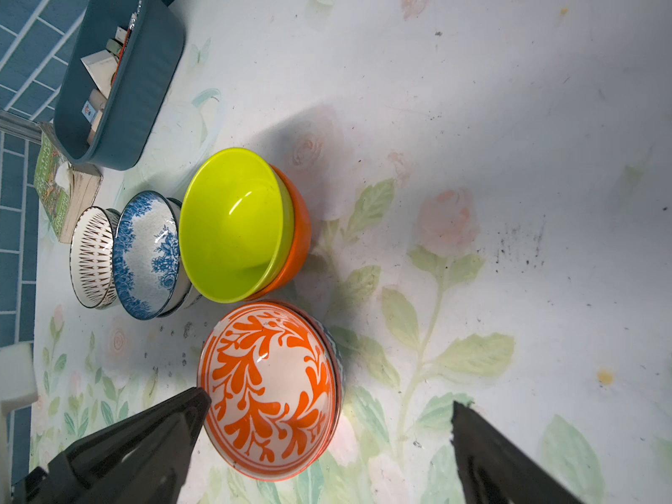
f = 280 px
What's the depth of the patterned bowl at (269,389) in this frame? Tell me briefly.
Close to 232 mm.
What's the distance to point (83,350) from the camera position? Tell me briefly.
Roughly 444 mm.
Say which is nearer to the lens: point (612,45) or point (40,18). Tell me briefly.
Point (612,45), it seems.
In this picture, how far from the camera is point (497,392)? Tell me briefly.
Roughly 203 mm from the viewpoint.
